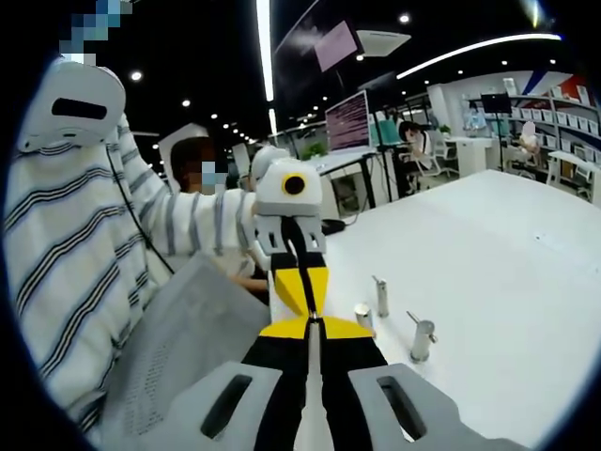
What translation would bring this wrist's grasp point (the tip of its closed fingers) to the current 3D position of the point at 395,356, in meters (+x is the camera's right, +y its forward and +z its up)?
(0.102, 0.068, -0.094)

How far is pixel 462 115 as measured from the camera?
3.50 meters

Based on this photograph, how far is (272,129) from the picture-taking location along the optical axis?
4885 mm

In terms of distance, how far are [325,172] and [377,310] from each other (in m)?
0.48

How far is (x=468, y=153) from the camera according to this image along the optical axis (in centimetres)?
229.6

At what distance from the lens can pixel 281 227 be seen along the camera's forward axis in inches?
8.97

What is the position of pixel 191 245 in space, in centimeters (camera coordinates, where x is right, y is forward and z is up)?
(-20.5, 29.9, -2.6)

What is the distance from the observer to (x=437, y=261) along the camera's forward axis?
1.059 feet

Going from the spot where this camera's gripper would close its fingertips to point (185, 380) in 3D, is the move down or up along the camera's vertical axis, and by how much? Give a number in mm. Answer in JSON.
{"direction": "down", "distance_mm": 107}

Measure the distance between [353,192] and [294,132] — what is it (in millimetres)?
3360

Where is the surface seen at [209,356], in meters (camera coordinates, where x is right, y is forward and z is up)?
(-0.130, 0.196, -0.163)

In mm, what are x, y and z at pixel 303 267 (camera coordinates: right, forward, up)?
(-6, 194, -36)

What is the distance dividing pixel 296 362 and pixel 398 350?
0.21m

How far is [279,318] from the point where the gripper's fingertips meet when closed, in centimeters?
21.8

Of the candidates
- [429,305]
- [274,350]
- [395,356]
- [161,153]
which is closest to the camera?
[274,350]

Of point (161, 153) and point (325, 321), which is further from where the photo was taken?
point (161, 153)

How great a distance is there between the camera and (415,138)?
1.95 metres

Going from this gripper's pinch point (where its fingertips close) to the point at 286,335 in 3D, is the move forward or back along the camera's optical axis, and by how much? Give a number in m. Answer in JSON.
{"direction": "back", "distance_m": 0.040}

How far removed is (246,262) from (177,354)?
0.74 meters

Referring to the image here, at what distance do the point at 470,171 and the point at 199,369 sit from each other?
12.293 ft

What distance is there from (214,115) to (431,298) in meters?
5.32

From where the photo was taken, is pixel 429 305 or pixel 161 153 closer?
pixel 429 305

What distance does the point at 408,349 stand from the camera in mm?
197

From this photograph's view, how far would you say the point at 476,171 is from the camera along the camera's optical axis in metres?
2.28

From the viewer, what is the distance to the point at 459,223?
40.6 centimetres

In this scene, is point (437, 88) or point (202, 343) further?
point (437, 88)

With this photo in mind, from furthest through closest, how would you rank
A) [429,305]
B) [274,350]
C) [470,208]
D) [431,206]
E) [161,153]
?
1. [161,153]
2. [431,206]
3. [470,208]
4. [429,305]
5. [274,350]
